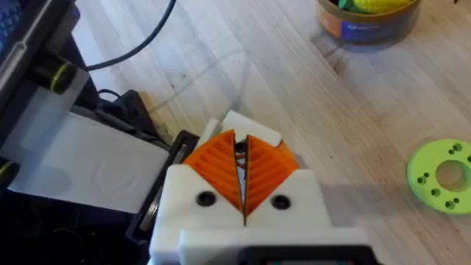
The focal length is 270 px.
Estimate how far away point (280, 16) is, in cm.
43.2
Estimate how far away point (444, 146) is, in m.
0.328
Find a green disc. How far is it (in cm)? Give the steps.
Location: (444, 150)
Edge pixels: (438, 140), (438, 210)
Size in the image = 210 - 140 = 70 px
Actual size ≈ 8.4 cm
Distance from the camera = focal length × actual size / size in the image = 270 × 8.4 / 70 = 32.4 cm
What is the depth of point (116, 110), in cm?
45.0
